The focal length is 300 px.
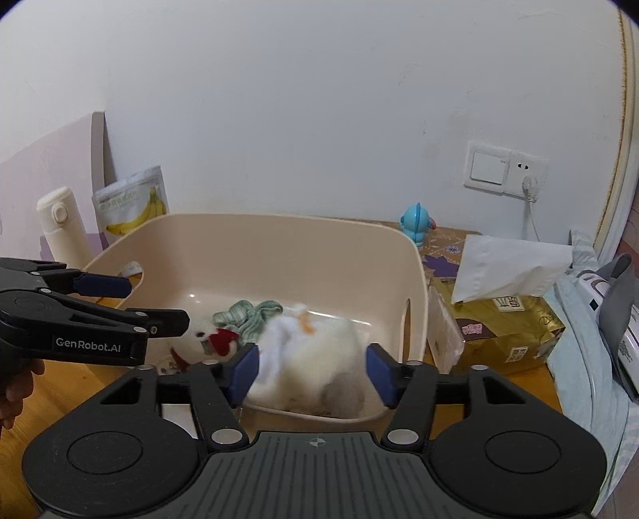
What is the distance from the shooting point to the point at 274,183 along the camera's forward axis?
0.56 meters

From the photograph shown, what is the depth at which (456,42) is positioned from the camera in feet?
1.11

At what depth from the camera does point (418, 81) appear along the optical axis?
1.316 ft

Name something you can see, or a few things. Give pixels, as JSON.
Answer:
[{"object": "fluffy white plush", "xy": [316, 359]}]

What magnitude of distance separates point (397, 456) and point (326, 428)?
74 mm

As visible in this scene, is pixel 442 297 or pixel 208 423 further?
pixel 442 297

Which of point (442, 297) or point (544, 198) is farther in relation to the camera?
point (544, 198)

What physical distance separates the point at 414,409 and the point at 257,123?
0.55m

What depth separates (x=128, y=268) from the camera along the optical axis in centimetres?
41.8

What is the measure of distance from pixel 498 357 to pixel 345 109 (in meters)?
0.45

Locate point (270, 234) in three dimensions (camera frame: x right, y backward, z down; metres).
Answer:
(-0.048, -0.307, -0.049)

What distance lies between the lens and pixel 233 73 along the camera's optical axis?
1.420ft

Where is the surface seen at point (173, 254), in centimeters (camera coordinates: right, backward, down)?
(-17.8, -34.0, -3.2)

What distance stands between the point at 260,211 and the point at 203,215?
0.29 m

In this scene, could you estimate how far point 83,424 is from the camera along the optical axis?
48 mm

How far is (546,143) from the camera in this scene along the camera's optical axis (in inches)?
15.83

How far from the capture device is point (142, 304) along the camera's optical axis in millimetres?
307

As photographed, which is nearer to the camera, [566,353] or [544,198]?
[566,353]
